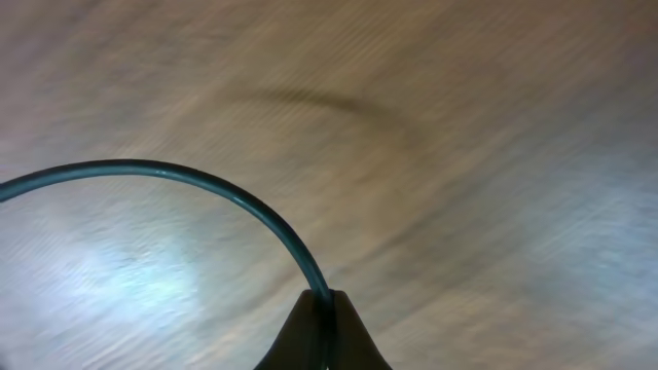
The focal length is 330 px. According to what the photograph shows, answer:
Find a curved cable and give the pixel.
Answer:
(206, 184)

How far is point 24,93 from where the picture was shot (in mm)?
139

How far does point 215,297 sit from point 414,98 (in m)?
0.114

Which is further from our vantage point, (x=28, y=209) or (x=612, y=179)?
(x=28, y=209)

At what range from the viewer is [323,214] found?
132mm

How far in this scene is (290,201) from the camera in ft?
0.435

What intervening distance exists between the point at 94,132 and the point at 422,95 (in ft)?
0.439

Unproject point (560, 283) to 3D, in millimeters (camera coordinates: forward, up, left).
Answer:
(125, -38, -89)

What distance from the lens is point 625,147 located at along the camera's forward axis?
11.8cm

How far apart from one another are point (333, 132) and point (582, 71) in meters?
0.091

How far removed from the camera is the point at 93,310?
14.7 cm

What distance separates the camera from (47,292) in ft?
0.486

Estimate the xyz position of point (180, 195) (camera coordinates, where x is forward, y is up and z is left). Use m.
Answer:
(0.137, -0.005, 0.060)

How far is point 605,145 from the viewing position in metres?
0.119

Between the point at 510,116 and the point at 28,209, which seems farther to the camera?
the point at 28,209

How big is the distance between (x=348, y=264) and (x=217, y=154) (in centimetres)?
6.8

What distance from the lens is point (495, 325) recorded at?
12.9 cm

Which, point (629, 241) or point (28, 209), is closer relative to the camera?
point (629, 241)
